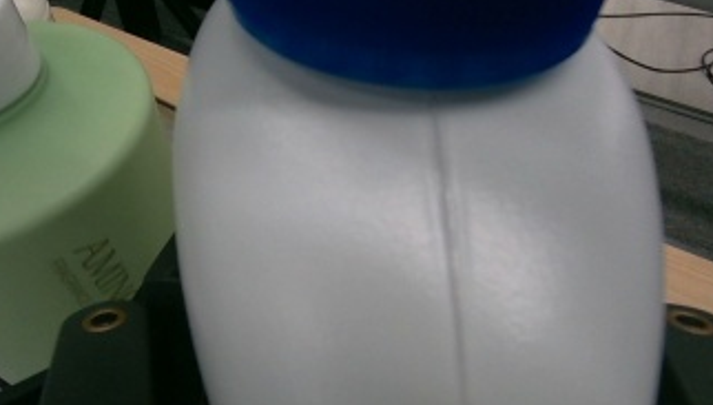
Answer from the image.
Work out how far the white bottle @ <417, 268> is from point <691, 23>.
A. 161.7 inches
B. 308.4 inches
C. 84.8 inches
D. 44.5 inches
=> C
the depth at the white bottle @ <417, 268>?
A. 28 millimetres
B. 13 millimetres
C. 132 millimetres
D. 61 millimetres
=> D
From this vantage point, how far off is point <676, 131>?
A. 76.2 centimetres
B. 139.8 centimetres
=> B
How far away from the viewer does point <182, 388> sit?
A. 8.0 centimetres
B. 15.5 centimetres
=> A
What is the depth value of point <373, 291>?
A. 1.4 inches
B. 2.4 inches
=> B
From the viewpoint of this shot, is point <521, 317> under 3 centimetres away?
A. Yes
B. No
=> B
